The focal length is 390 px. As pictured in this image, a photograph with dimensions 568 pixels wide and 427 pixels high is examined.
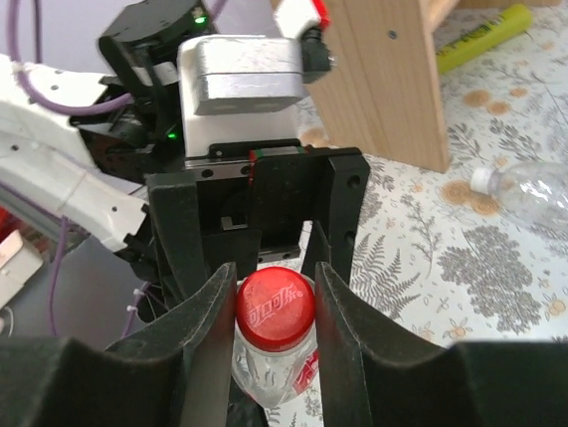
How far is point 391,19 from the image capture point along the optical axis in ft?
1.300

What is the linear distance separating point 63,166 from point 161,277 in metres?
0.294

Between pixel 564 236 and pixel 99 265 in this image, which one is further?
pixel 99 265

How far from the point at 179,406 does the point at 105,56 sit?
0.746 feet

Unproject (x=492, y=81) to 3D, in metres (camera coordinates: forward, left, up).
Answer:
(0.601, -0.321, 0.203)

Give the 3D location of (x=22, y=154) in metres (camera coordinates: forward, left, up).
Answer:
(0.415, 0.281, 0.063)

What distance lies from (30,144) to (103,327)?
32.6 centimetres

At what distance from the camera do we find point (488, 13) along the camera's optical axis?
27.61 inches

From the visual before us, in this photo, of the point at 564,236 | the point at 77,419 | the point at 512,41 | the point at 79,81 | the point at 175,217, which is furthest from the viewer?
the point at 512,41

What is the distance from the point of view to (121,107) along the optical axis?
0.296m

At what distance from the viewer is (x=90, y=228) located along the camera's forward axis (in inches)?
18.42

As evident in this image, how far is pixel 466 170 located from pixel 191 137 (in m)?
0.440

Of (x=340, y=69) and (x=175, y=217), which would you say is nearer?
(x=175, y=217)

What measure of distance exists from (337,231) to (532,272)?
1.022 ft

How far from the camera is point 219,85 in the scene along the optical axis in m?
0.146

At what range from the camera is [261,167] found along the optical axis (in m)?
0.198

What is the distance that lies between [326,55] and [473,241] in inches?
14.60

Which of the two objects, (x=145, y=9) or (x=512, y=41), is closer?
(x=145, y=9)

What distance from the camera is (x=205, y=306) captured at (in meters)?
0.098

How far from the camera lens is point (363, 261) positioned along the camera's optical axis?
502 millimetres

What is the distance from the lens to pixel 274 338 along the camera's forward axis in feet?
0.432

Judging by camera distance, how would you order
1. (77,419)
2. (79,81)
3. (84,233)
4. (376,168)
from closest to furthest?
(77,419) < (79,81) < (376,168) < (84,233)

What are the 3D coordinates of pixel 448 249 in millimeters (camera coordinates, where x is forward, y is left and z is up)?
(465, -196, -43)
